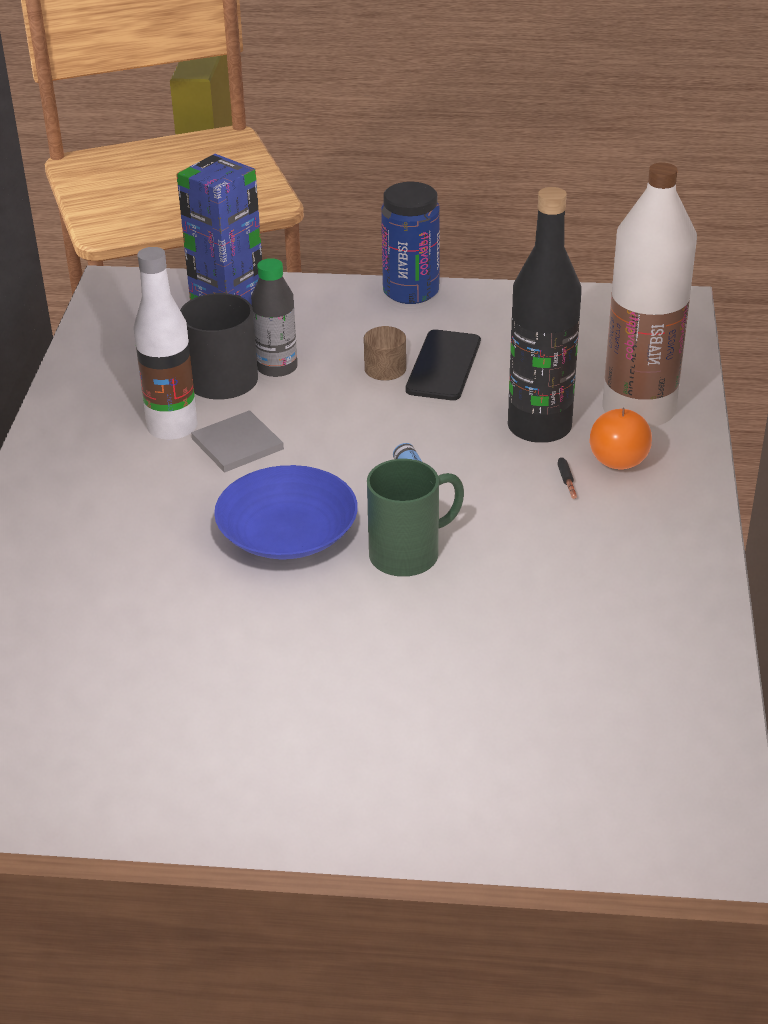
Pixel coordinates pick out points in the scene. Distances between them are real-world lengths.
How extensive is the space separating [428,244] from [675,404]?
0.394m

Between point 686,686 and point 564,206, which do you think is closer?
point 686,686

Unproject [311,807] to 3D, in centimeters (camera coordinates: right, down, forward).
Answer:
(-6.5, 26.6, 143.6)

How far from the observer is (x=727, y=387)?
11.020 ft

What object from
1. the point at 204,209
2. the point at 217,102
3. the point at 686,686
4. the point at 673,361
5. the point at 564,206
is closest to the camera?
the point at 686,686

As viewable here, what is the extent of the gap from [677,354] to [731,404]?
5.014 feet

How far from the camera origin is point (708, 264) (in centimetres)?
375.5

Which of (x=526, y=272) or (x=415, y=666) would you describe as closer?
(x=415, y=666)

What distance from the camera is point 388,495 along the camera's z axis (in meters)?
1.697

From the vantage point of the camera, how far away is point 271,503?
1768 mm

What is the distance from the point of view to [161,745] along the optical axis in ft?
4.913

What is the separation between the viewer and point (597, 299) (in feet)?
6.904

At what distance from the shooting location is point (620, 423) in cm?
177.9

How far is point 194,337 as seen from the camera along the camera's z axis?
6.204 ft

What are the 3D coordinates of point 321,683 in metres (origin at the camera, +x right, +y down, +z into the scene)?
(-0.061, 0.167, 1.558)

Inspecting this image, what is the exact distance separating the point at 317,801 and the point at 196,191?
849 mm

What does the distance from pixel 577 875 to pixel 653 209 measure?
742mm

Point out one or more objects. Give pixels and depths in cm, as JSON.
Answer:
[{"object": "mug", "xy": [221, 350], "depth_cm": 189.5}, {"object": "tile", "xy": [237, 441], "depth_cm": 185.4}]
